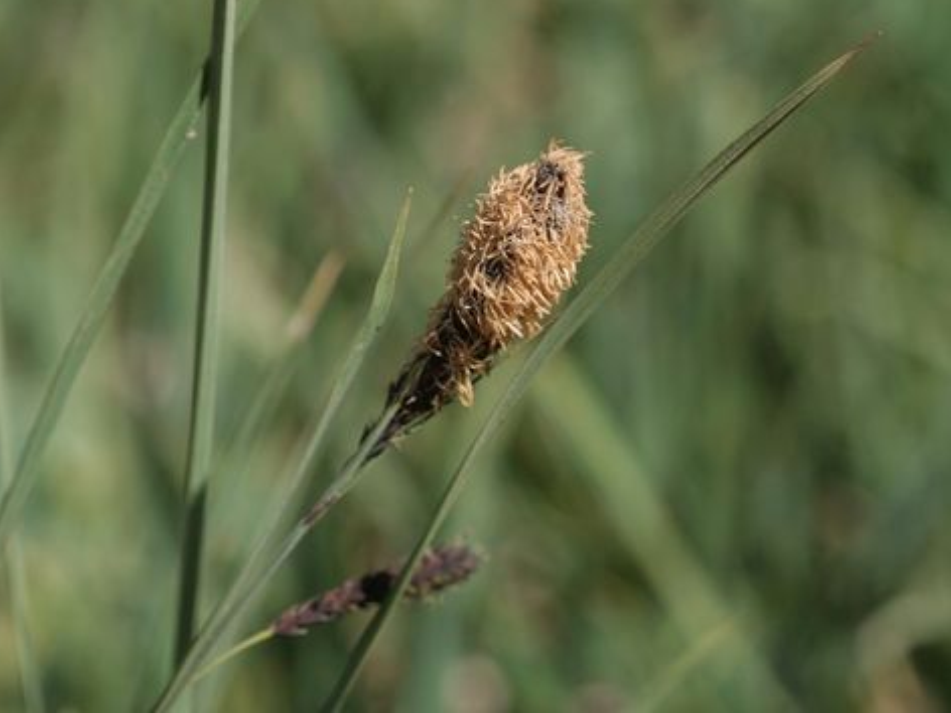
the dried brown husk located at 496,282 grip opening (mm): 7
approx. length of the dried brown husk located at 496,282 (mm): 22
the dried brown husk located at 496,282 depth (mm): 170
